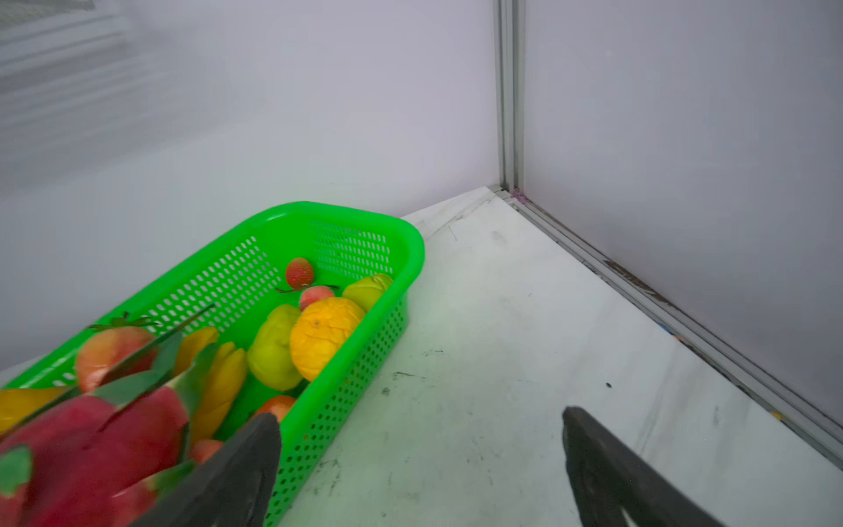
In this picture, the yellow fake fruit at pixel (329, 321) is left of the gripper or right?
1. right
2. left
2. left
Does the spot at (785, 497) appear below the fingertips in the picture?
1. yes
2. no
1. yes
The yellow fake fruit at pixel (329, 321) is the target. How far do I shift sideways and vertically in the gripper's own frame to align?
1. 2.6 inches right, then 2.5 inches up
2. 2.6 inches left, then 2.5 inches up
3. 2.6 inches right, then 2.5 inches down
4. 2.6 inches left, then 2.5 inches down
4. 2.6 inches left, then 2.5 inches down
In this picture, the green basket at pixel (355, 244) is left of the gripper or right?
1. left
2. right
1. left
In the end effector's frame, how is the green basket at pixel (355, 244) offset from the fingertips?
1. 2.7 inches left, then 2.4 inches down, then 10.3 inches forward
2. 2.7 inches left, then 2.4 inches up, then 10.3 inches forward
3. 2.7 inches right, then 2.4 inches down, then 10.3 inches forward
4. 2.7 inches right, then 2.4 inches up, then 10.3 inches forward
1. 2.7 inches left, then 2.4 inches down, then 10.3 inches forward
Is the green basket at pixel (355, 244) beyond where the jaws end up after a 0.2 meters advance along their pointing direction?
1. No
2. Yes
2. Yes
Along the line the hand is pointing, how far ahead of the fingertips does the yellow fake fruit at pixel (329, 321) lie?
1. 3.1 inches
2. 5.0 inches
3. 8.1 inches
2. 5.0 inches
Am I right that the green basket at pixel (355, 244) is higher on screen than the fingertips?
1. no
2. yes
2. yes
